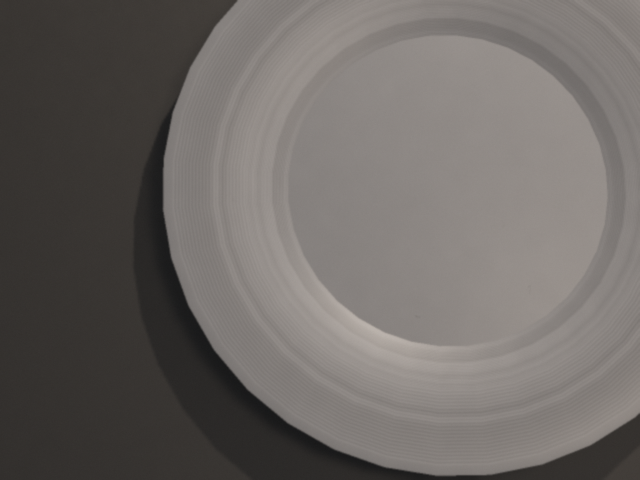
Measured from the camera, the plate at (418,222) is 34 cm away.
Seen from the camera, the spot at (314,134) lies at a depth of 34 cm.
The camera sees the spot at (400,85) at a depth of 35 cm.
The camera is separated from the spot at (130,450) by 33 cm.
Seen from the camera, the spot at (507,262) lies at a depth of 34 cm.
